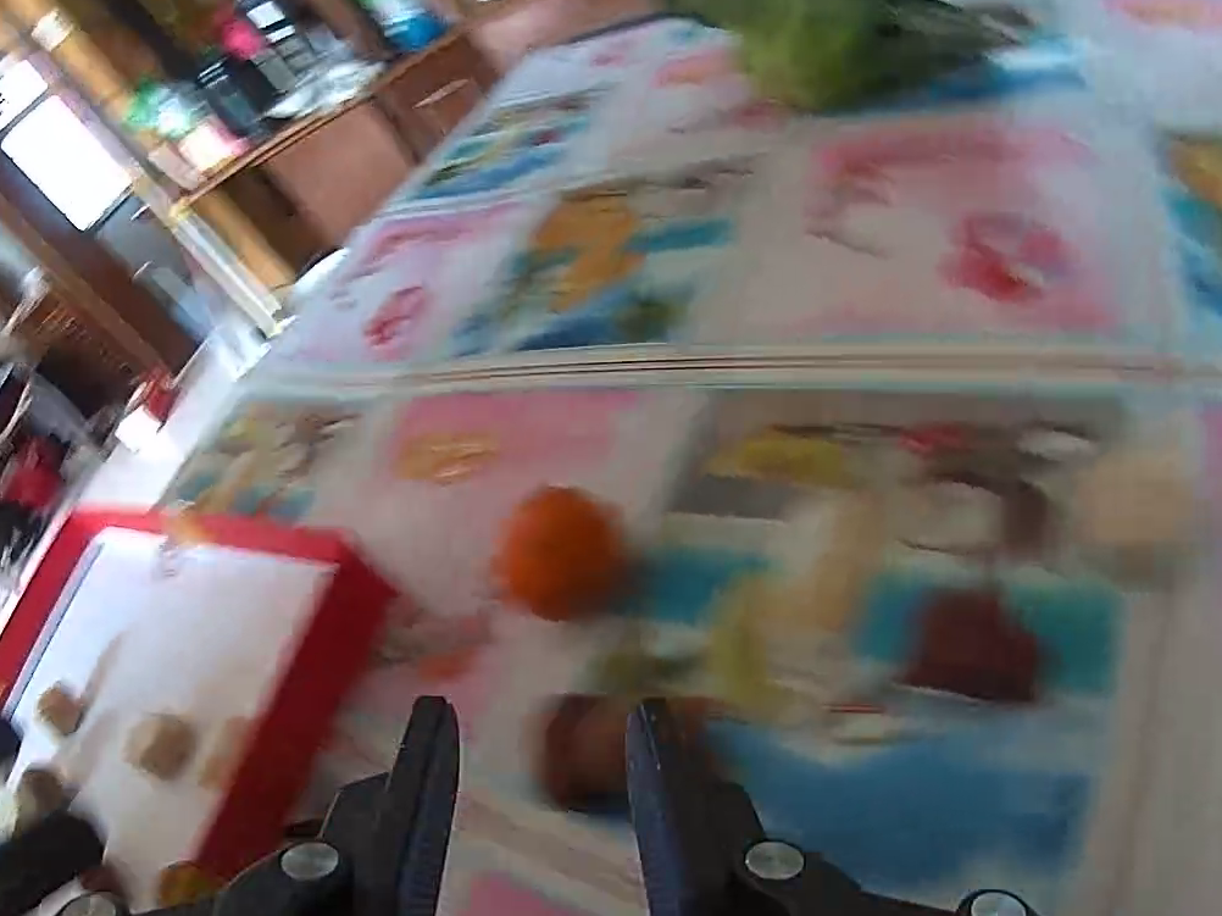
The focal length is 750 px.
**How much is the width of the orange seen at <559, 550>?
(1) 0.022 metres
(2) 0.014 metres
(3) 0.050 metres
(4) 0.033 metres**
(4) 0.033 metres

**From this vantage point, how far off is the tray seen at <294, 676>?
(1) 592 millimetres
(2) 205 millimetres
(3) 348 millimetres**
(2) 205 millimetres

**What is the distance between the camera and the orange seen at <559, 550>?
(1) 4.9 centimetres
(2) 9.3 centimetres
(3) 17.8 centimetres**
(3) 17.8 centimetres

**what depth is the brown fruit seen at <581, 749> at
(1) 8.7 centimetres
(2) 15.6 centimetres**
(2) 15.6 centimetres

